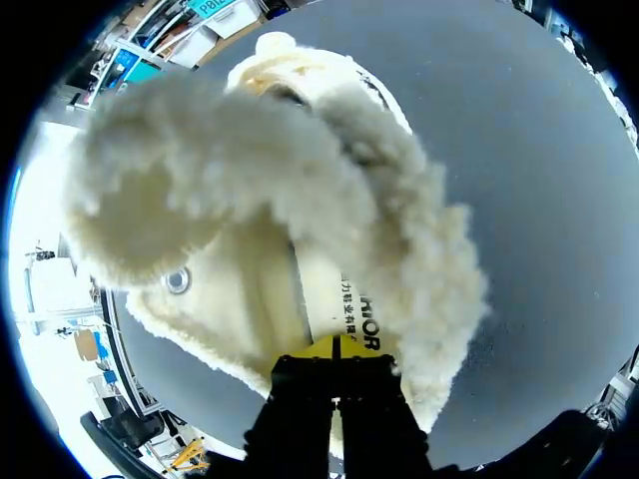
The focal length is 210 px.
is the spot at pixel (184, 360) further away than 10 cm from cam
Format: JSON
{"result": true}

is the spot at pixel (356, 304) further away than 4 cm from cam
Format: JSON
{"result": true}

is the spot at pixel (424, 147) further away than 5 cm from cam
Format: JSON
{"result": true}

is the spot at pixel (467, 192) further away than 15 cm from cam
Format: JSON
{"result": false}

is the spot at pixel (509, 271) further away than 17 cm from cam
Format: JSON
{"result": false}

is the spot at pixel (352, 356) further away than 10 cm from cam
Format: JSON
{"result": false}

